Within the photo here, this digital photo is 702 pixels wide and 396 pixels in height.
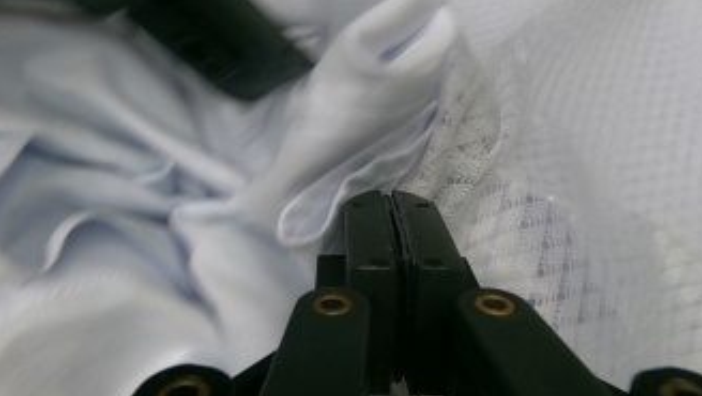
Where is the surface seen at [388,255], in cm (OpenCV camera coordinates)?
(0.7, 1.1, 8.6)

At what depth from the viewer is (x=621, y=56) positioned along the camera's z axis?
21.3cm

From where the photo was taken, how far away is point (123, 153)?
0.497 ft

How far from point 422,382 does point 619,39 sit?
202 millimetres

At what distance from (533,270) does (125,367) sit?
0.13m

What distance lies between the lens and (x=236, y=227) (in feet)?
0.44

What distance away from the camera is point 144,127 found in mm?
148

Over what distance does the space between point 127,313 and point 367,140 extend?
8.7cm

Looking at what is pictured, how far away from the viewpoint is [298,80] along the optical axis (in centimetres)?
14.4

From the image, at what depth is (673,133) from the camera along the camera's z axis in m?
0.20

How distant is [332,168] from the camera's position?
0.13 m

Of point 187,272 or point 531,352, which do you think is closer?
point 531,352

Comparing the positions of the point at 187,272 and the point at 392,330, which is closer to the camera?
the point at 392,330

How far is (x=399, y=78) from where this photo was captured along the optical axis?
0.13m

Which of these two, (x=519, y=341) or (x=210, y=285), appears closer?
(x=519, y=341)

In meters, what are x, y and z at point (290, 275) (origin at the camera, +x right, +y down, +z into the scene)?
(-0.017, 0.021, 0.125)
